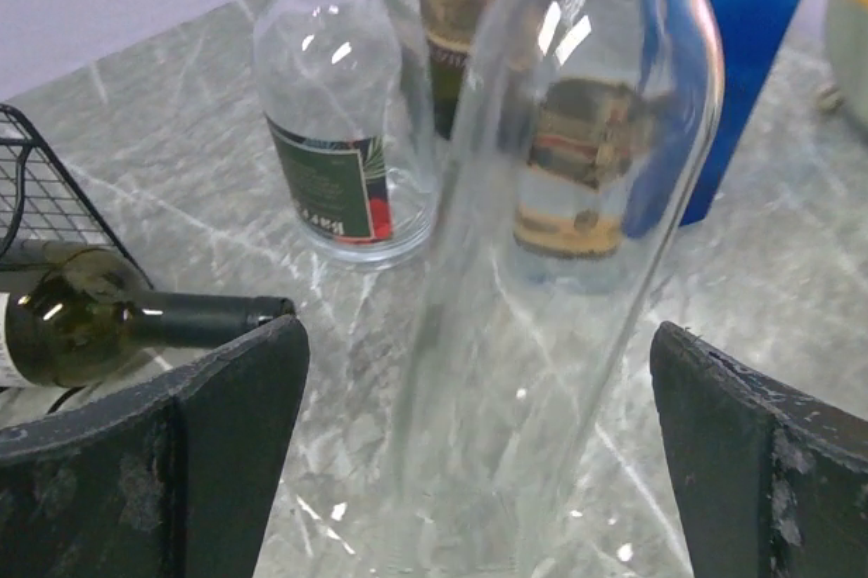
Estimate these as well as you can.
(1) Is the label at (335, 173) located on the left relative to the gripper in this image? Answer yes or no.
Solution: Yes.
(2) Project the fingertip-to-label at (335, 173) vector onto the approach axis: how long is it (inches)? Digits only.
Solution: 6.2
